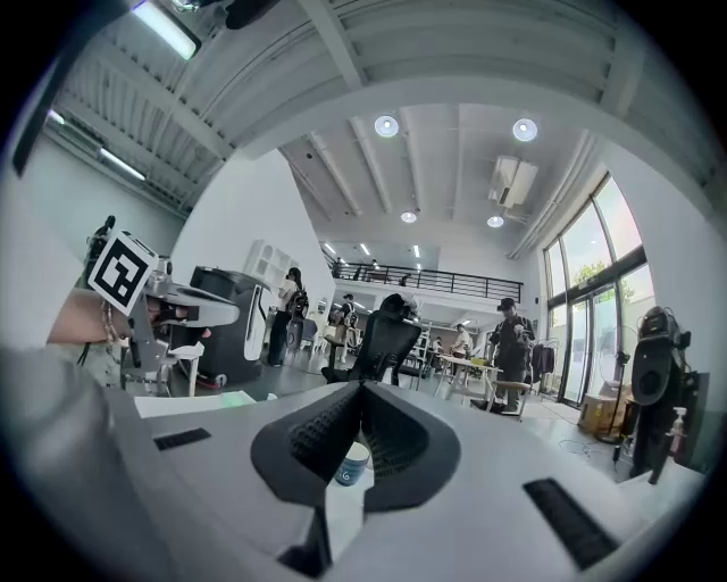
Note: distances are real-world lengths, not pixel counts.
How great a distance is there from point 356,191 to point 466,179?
14.020 ft

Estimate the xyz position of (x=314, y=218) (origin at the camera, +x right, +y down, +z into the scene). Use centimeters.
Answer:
(-230.6, -362.8, 746.2)

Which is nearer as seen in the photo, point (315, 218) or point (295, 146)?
point (295, 146)

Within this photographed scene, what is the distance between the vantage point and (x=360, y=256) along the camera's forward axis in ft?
26.379

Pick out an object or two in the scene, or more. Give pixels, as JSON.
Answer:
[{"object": "cup", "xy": [353, 463]}]

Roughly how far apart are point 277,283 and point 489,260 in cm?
714.9

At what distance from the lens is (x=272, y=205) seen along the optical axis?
279.4cm

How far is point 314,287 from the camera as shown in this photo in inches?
173.19

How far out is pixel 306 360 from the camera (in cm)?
339.4

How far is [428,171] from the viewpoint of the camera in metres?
4.771

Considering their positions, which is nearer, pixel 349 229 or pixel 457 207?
pixel 457 207

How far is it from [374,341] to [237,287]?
4.298 feet

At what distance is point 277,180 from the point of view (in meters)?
2.763

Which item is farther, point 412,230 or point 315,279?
point 412,230

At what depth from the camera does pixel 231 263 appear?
2.307 meters

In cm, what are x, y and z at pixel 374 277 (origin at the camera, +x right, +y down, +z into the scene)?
(47.8, -79.0, 737.9)

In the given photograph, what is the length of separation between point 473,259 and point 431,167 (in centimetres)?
372.0

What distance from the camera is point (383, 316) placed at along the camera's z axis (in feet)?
3.665
